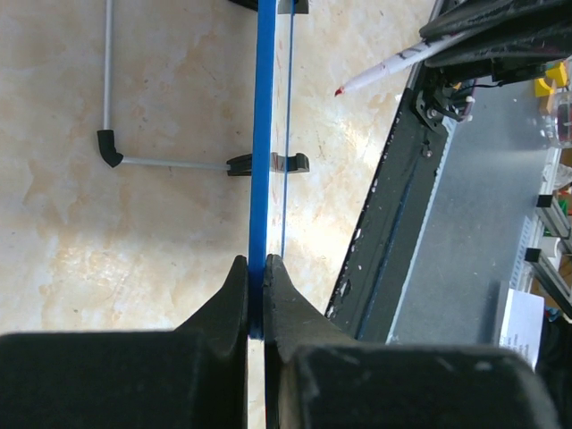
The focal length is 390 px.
### From where this photo was taken, how far away is the point at (324, 264)?
1) 29 cm
2) 20 cm
3) 42 cm
4) 62 cm
3

### How far away from the viewer does the point at (180, 266) sit?
1) 58 cm
2) 30 cm
3) 208 cm
4) 110 cm
2

### What distance separates the point at (236, 88) from the camera?
1) 18 cm
2) 33 cm
2

### Of the two, the point at (569, 403) and the point at (512, 88), which is closest to the camera?
1) the point at (569, 403)
2) the point at (512, 88)
2

### Give the depth of the point at (485, 145) relative to the camera.
1) 68 cm
2) 118 cm
3) 22 cm
4) 39 cm
1

### What distance separates the point at (569, 403) from the point at (180, 266)?
1) 101 cm
2) 187 cm
1

